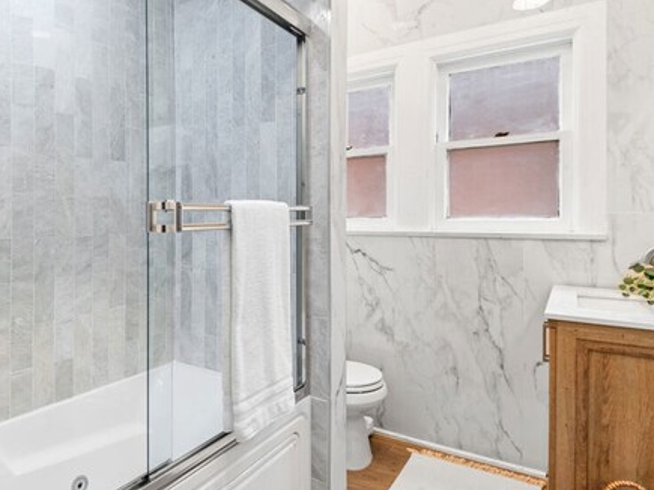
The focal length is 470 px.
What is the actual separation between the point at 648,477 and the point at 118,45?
100 inches

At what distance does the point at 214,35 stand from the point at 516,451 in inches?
89.7

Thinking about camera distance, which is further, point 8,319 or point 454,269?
point 454,269

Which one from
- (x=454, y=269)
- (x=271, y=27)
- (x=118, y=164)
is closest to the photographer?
(x=271, y=27)

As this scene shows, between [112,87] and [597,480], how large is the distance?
7.87ft

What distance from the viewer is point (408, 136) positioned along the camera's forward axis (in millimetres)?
2549

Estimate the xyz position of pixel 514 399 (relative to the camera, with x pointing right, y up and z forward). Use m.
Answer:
(0.88, -0.73, 2.38)

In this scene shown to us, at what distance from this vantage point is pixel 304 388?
71.1 inches

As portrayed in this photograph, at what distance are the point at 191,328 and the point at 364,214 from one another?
1536 millimetres

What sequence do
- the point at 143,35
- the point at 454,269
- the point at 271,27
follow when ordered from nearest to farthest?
the point at 143,35 → the point at 271,27 → the point at 454,269

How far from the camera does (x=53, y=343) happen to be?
186cm

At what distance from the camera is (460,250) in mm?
2459

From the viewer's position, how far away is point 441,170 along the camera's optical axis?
2.55 metres

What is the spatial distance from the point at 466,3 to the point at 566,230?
1.21 m

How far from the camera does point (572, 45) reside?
226 cm

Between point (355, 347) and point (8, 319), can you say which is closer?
point (8, 319)

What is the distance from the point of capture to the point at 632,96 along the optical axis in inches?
83.5

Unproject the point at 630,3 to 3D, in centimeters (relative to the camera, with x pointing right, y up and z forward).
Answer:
(128, 103, 210)

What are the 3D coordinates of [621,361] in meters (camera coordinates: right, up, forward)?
(0.96, -0.38, 1.69)

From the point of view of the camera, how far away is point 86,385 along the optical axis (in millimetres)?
1968

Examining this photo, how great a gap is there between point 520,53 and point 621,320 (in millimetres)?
1392

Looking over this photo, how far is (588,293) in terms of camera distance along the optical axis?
2125mm

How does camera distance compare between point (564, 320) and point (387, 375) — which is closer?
point (564, 320)
